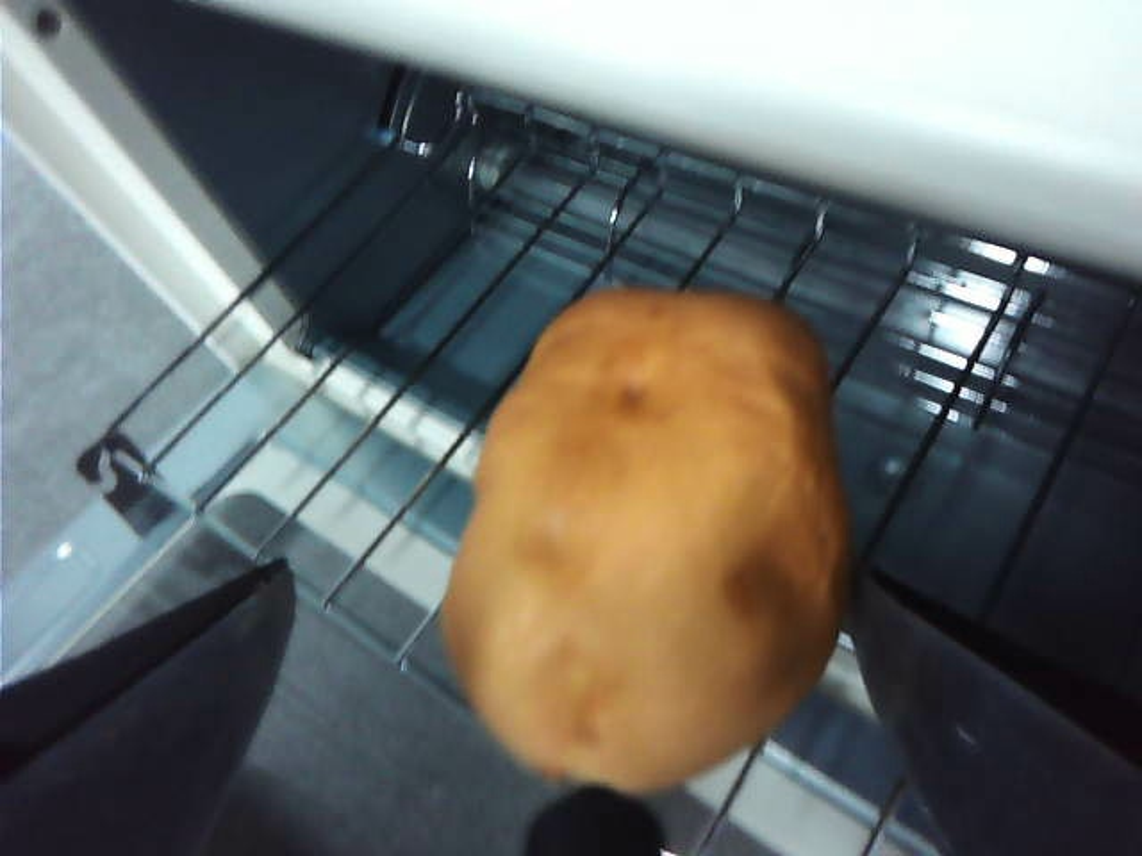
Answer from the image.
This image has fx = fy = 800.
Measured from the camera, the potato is 11.2 cm away.
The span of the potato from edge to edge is 5.9 cm.
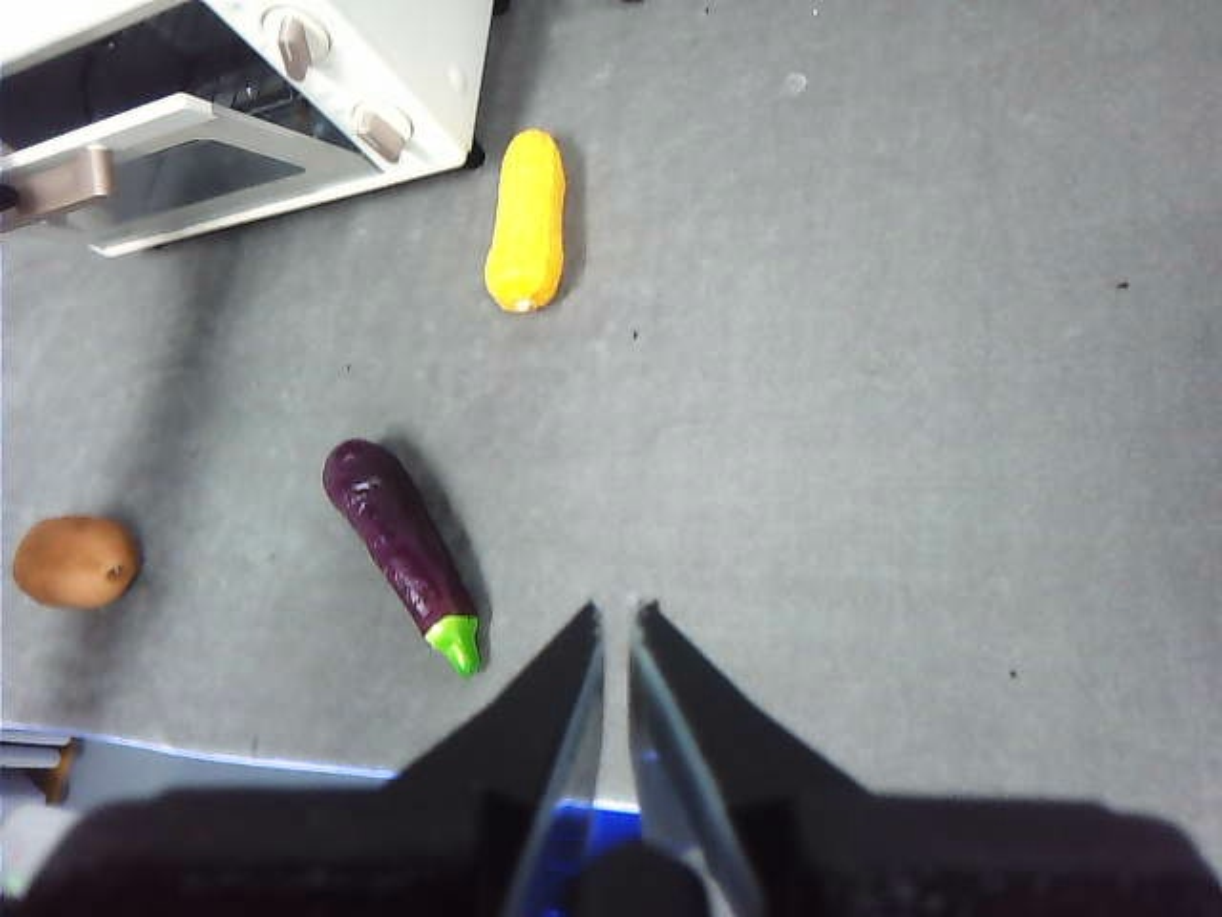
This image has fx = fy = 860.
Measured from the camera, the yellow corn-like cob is 52.3 cm away.
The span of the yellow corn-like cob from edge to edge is 4.2 cm.
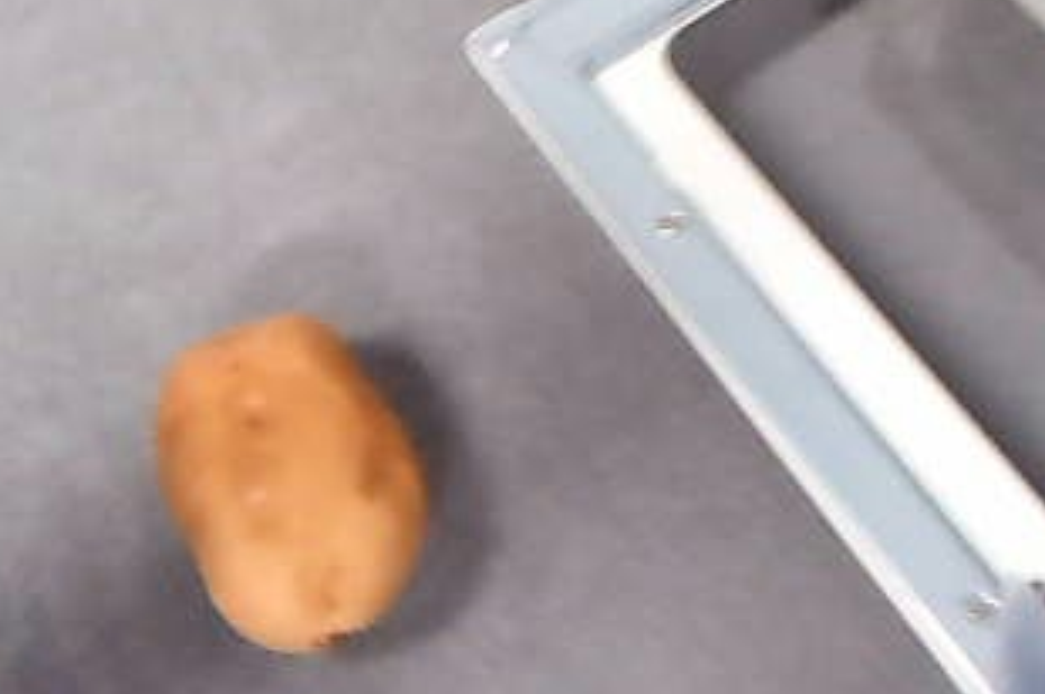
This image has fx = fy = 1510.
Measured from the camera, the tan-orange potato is 37.5 cm away.
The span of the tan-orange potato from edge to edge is 6.4 cm.
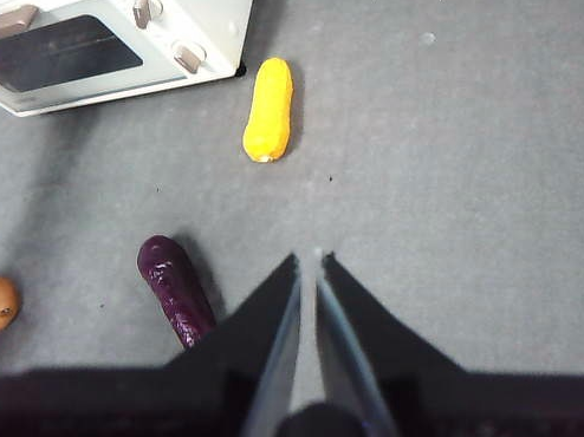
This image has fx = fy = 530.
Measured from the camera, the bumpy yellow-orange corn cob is 55.1 cm away.
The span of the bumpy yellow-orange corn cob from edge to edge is 4.4 cm.
